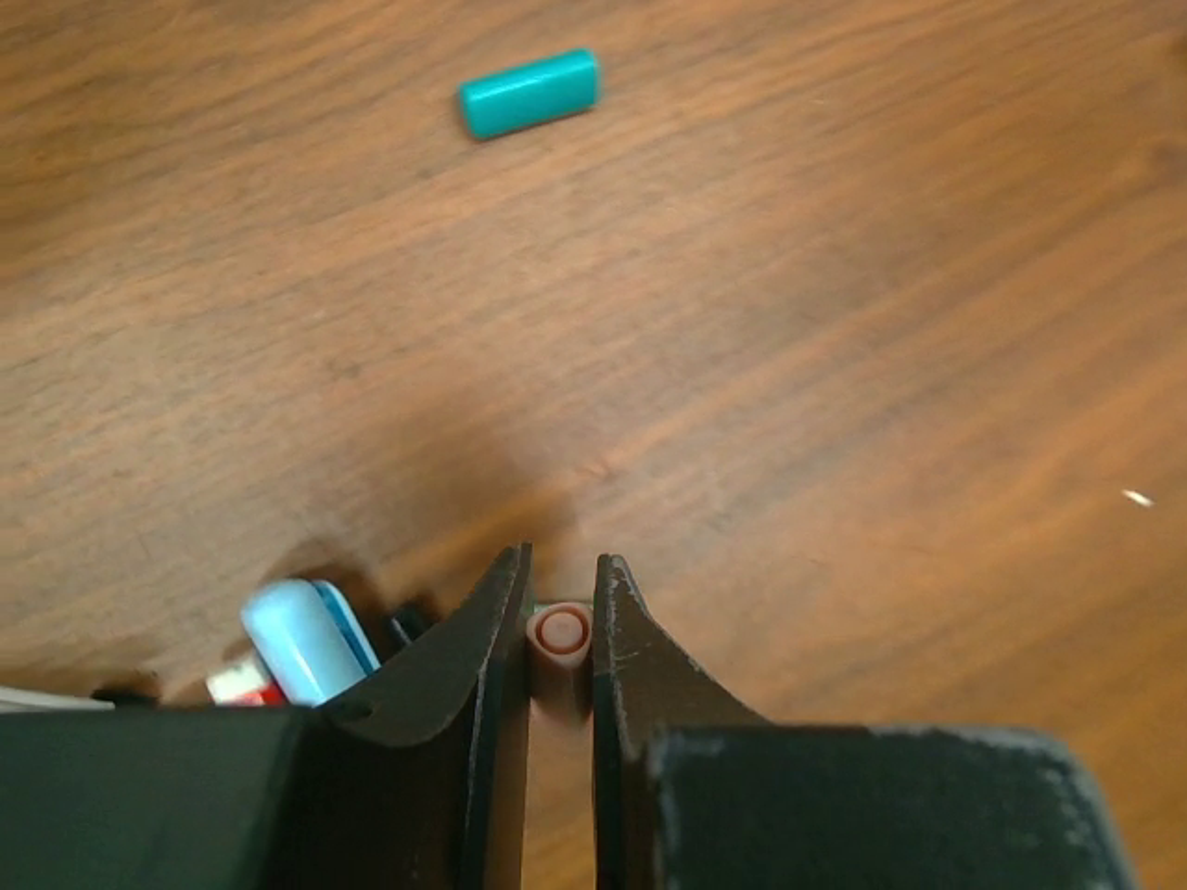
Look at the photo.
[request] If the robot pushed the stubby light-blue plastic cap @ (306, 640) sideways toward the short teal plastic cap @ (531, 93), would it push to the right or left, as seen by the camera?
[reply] Right.
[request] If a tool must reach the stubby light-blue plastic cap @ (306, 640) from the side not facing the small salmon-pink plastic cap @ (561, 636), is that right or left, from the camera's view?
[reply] Left.
